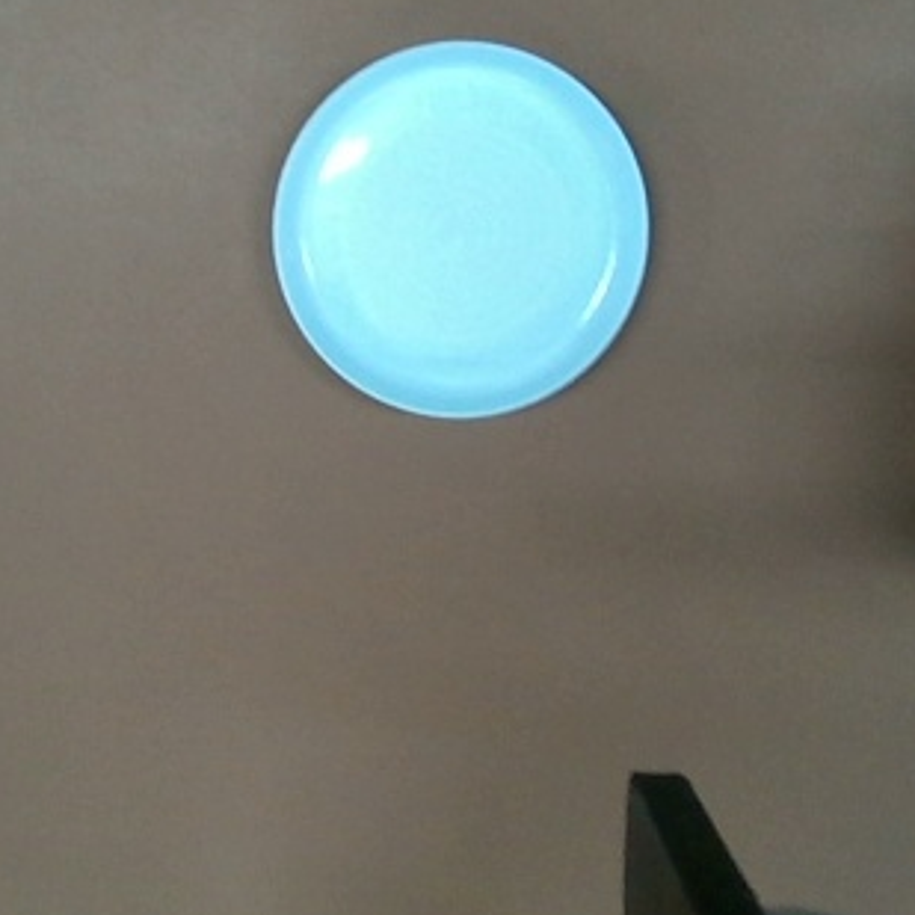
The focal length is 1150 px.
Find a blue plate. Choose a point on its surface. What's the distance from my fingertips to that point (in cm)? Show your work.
Where the fingertips would meet: pixel (286, 837), depth: about 16.4 cm
Blue plate: pixel (457, 226), depth: about 58.5 cm
Forward = object depth - fingertip depth = 58.5 - 16.4 = 42.1 cm
Right of the fingertips: about 6.1 cm
Down from the fingertips: about -15.2 cm
Straight-line distance = sqrt(forward^2 + right^2 + down^2) = sqrt(42.1^2 + 6.1^2 + (-15.2)^2) = 45.2 cm
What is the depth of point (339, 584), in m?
0.629
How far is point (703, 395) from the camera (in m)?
0.592
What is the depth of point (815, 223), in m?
0.573
